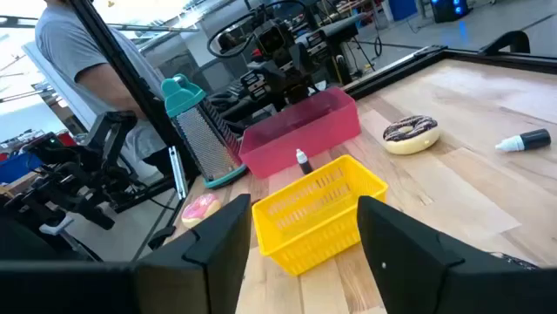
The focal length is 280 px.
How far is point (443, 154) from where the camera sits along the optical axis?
0.392 m

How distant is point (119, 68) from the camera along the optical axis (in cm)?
68.7

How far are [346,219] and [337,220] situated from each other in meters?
0.011

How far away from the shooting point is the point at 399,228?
77mm

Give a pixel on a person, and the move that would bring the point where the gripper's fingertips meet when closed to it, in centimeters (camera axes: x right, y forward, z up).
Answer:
(79, 53), offset (-53.1, 62.2, 29.3)

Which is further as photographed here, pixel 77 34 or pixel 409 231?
pixel 77 34

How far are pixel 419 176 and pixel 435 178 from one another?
0.068ft

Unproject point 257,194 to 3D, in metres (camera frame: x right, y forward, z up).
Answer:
(-0.042, 0.546, -0.069)

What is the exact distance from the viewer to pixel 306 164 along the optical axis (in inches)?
20.23

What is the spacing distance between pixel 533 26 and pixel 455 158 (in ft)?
11.762

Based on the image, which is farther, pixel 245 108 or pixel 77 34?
pixel 245 108

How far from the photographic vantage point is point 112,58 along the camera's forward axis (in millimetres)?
677

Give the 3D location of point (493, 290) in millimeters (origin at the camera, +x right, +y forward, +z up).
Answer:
(36, 47, -22)

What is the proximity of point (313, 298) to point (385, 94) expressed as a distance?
1.766ft

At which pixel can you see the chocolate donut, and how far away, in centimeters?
[411, 131], 42.4 centimeters

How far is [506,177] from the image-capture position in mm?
309

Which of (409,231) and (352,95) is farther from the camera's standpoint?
(352,95)

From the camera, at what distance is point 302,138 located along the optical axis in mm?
560

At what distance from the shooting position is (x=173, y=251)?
0.063 meters
